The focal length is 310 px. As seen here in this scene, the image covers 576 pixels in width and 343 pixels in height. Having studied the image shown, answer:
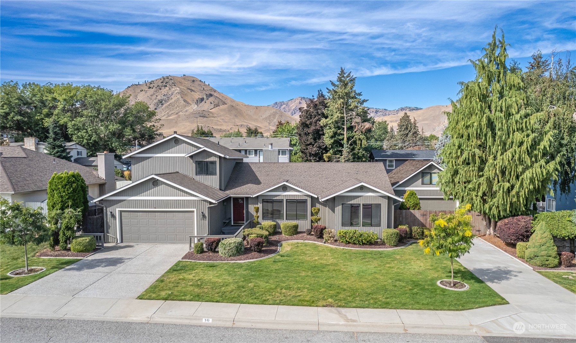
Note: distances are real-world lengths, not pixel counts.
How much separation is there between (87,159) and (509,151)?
51237 mm

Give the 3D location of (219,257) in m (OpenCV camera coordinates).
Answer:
(-3.52, 4.45, 15.91)

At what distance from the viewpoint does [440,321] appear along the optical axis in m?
9.76

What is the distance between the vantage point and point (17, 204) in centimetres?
1373

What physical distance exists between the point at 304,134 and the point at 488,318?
3726 cm

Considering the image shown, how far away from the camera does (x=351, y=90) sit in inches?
1743

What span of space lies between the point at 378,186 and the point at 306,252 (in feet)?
26.2

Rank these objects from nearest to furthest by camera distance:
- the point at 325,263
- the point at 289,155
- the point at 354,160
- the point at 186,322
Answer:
the point at 186,322
the point at 325,263
the point at 354,160
the point at 289,155

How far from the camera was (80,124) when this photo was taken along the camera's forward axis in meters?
49.0

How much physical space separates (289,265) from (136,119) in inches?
1973

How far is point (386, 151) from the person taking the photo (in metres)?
47.9

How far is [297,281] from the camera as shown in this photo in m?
13.0

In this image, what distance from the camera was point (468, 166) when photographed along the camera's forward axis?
19297mm

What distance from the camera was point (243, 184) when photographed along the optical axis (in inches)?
933

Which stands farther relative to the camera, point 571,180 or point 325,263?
point 571,180

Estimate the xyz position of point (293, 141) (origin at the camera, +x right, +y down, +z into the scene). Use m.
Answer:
(1.19, -6.15, 63.69)

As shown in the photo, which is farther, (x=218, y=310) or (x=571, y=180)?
(x=571, y=180)

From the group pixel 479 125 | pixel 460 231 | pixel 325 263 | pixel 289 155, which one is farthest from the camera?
pixel 289 155

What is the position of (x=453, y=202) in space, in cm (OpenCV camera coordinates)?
(1379, 260, 2577)

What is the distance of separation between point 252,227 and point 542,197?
18.3 m

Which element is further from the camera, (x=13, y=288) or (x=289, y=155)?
(x=289, y=155)

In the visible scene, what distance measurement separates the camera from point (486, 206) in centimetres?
1892

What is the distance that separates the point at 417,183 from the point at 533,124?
947 cm
